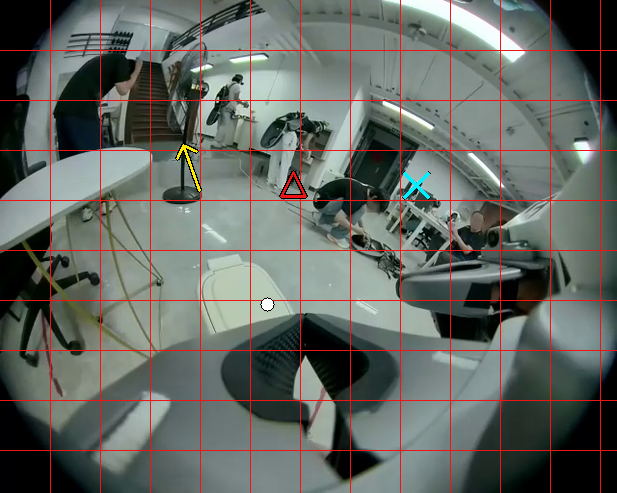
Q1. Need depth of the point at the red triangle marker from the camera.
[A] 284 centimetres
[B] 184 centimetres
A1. [A]

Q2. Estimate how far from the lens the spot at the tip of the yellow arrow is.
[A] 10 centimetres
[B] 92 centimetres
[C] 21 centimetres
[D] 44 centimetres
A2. [B]

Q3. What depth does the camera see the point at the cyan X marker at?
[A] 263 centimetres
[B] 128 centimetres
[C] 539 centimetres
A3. [A]

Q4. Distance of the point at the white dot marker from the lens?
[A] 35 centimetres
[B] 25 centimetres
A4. [A]

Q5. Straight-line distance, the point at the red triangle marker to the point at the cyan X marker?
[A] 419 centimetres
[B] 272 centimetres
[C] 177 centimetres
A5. [B]

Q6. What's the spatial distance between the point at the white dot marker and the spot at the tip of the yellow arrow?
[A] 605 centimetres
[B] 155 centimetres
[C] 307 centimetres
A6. [B]

